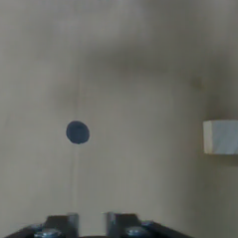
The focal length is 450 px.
[request] What's the z-distance of the tiny tan cube at pixel (x=224, y=136) from the camera?
a. 40.0 cm b. 84.6 cm
[reply] a
[request] how far apart the tiny tan cube at pixel (x=224, y=136) and pixel (x=119, y=122)
a. 9.7 cm b. 6.9 cm
[reply] a
[request] Quick check: how far is pixel (x=220, y=110) from pixel (x=82, y=69)?
a. 13.8 cm b. 9.1 cm c. 6.0 cm
[reply] a
[request] how far apart pixel (x=171, y=66) and pixel (x=96, y=92)
a. 3.6 cm b. 16.6 cm c. 7.7 cm
[reply] c
[request] What distance is pixel (x=96, y=92) from the camera at?
a. 22.5 cm b. 42.9 cm
[reply] b
